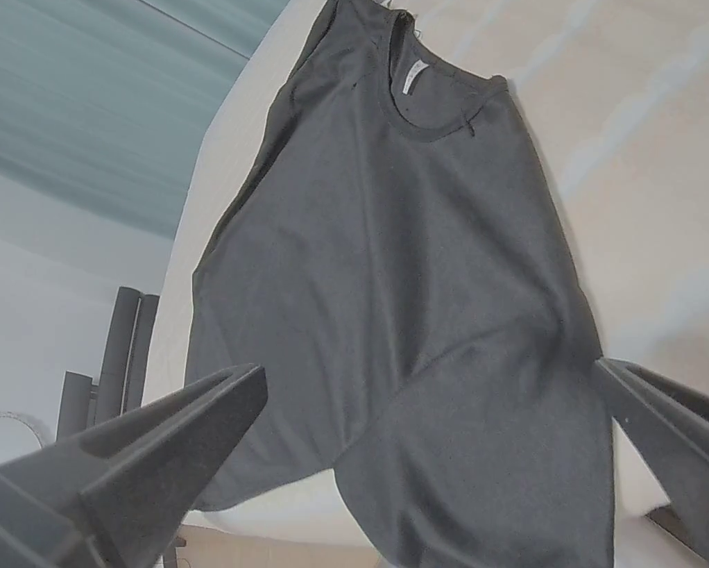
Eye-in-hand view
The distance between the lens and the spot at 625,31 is 11.6cm.
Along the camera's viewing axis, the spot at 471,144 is 19.3cm out.
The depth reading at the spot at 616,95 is 12.2cm.
